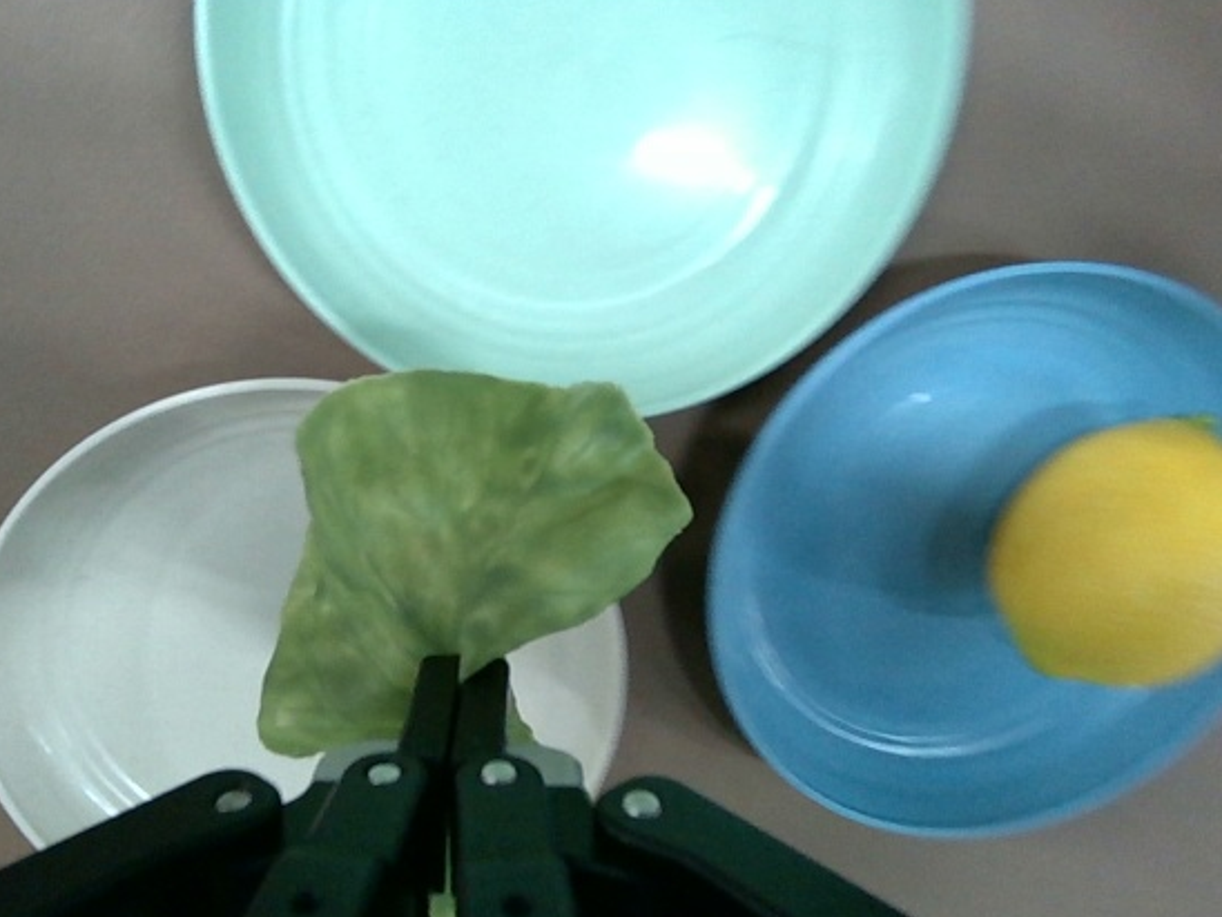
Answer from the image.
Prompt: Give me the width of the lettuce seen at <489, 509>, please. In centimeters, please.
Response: It measures about 7.3 cm.

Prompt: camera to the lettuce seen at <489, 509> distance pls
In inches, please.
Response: It's about 6.0 in away.

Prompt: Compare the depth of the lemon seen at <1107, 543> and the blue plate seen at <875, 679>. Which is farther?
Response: That would be the blue plate.

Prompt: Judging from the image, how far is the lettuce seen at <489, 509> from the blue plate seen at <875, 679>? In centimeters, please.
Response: My estimate is 20.7 cm.

